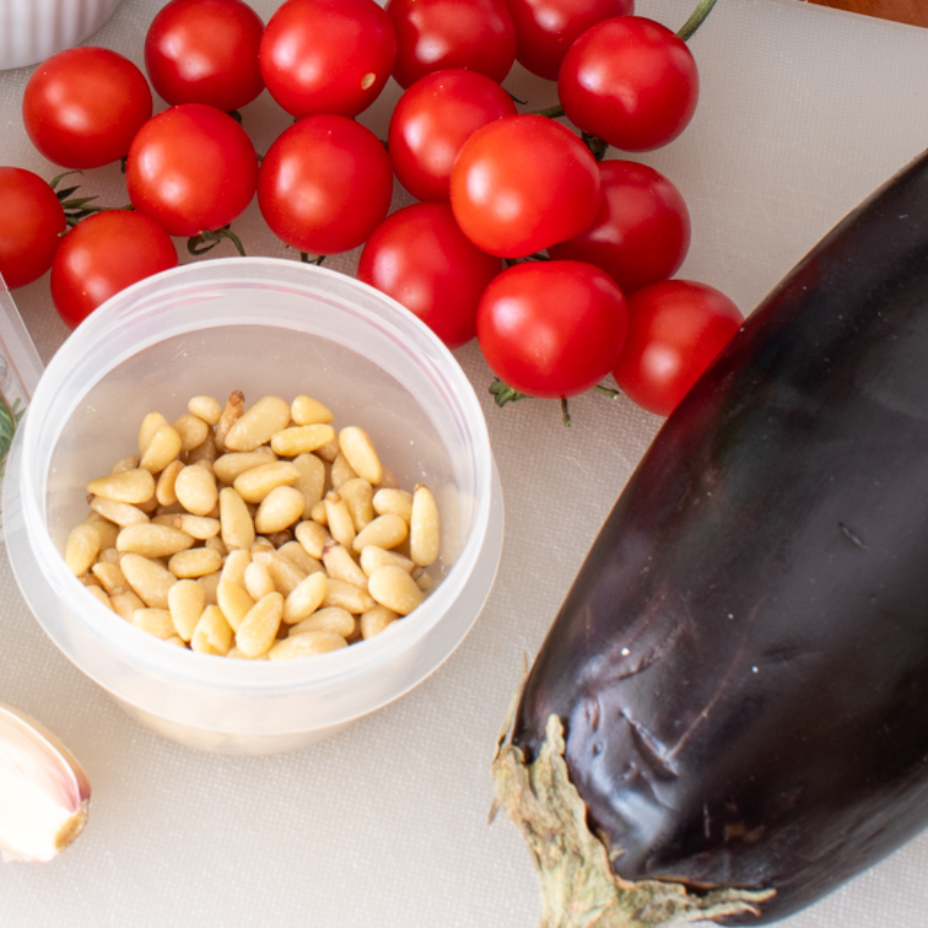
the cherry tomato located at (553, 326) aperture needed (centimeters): 2.6
